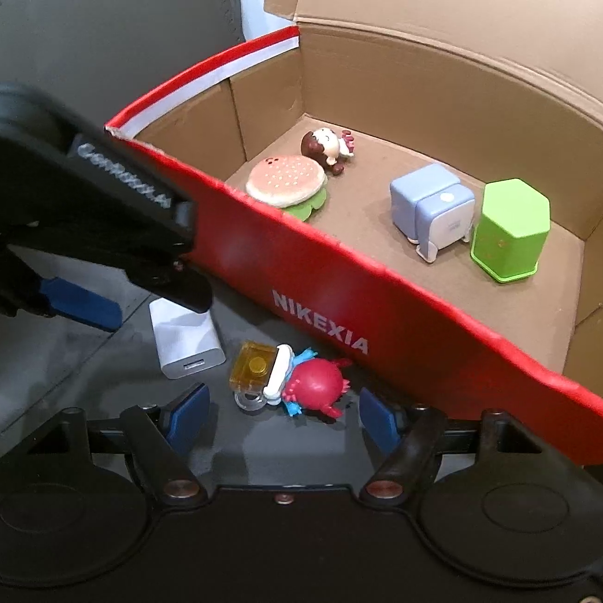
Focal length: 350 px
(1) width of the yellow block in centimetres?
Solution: 2.0 cm
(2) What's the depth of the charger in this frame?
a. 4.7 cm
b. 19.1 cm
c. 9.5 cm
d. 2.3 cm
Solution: b. 19.1 cm
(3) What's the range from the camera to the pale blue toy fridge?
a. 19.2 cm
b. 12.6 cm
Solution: a. 19.2 cm
